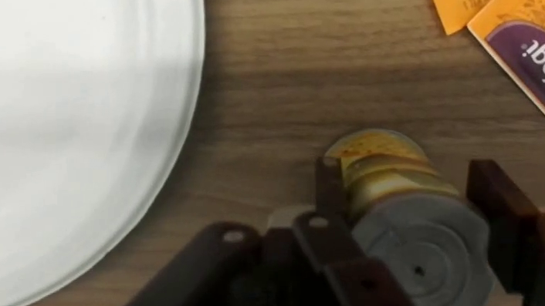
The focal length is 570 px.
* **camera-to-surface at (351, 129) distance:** 20.6cm
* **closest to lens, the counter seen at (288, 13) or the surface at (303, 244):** The surface at (303, 244)
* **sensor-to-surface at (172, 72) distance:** 18.0cm
